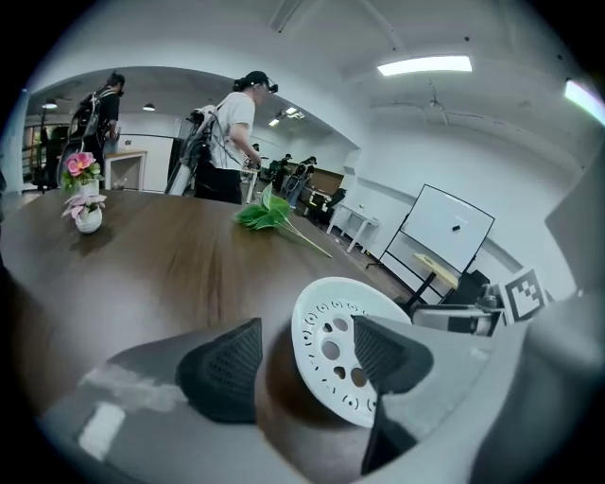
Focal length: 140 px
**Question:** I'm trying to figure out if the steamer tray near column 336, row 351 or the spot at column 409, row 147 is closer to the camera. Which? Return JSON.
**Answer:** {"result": "steamer tray near column 336, row 351"}

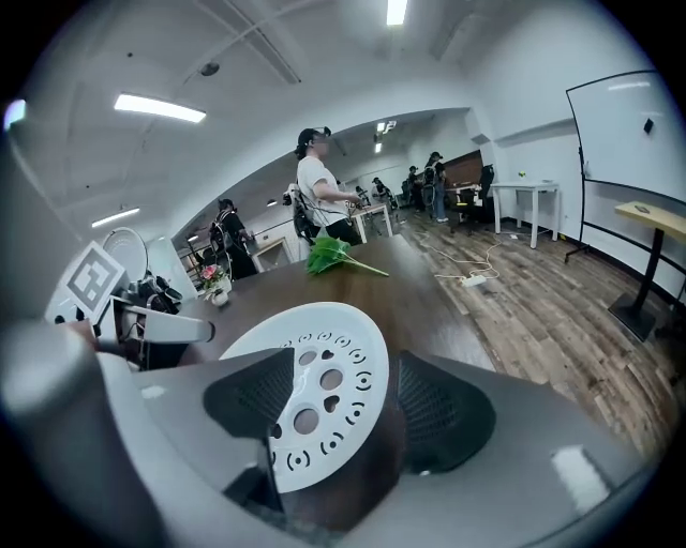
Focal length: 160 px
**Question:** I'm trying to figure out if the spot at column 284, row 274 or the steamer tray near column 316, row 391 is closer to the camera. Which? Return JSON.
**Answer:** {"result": "steamer tray near column 316, row 391"}

